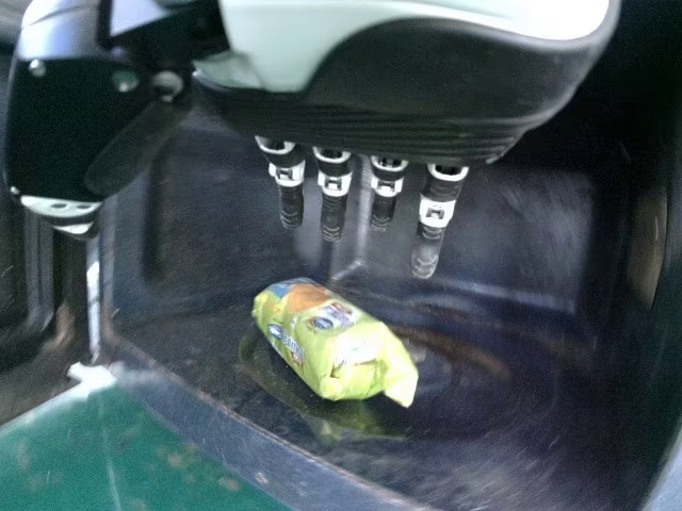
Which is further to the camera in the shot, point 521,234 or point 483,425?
point 521,234

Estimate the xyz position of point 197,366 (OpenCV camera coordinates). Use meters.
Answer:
(-0.095, 0.082, 0.214)

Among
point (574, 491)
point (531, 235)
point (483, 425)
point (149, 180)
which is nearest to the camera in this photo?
point (574, 491)

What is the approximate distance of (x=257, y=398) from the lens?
191 millimetres

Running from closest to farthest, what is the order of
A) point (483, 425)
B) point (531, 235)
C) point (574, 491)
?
1. point (574, 491)
2. point (483, 425)
3. point (531, 235)

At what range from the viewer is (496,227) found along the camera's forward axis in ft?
1.29

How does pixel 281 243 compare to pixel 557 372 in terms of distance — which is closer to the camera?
pixel 557 372

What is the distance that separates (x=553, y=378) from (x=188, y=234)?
1.020 feet

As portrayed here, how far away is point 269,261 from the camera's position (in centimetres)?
36.7

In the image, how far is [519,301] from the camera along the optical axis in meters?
0.38

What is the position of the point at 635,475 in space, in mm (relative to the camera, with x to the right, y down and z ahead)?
(107, 93, 104)

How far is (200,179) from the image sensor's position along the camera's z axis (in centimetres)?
31.1

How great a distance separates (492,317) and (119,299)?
34.1 centimetres

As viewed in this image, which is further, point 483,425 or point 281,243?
point 281,243

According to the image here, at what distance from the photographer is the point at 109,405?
214 millimetres

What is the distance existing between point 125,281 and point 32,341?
81mm

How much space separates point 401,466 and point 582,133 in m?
0.33

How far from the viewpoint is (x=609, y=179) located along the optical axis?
1.060ft

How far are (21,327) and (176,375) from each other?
109 mm

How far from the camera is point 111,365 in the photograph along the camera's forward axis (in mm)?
233

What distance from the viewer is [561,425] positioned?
0.614 feet

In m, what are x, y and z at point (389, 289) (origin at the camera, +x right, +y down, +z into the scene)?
(0.038, 0.065, 0.436)

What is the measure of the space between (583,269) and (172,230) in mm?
376
